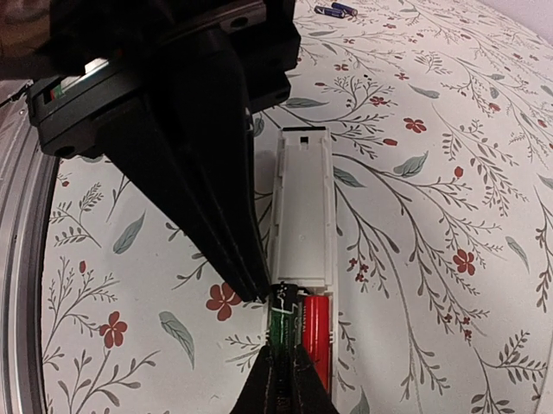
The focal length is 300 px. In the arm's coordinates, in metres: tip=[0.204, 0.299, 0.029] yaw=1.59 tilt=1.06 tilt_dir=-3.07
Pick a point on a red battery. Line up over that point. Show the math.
Red battery: pixel (315, 341)
Going straight down, the gripper lands at: (282, 356)
Offset right in the image ≈ 0.012 m
Offset up in the image ≈ 0.006 m
Image right, in the arm's axes = (cos(yaw), sin(yaw)) = (cos(1.59), sin(1.59)) = (-0.019, 1.000)
Image up, in the arm's axes = (-sin(yaw), cos(yaw)) = (-1.000, -0.019)
Move = offset right × image right + offset up × image up = 0.012 × (-0.019, 1.000) + 0.006 × (-1.000, -0.019) = (-0.006, 0.012) m
Goal = tip + move = (0.204, 0.299) + (-0.006, 0.012) = (0.198, 0.311) m
Distance to move = √((-0.006)² + 0.012²) = 0.013 m
Lined up before moving (within 0.02 m)? 0.013 < 0.02, so yes
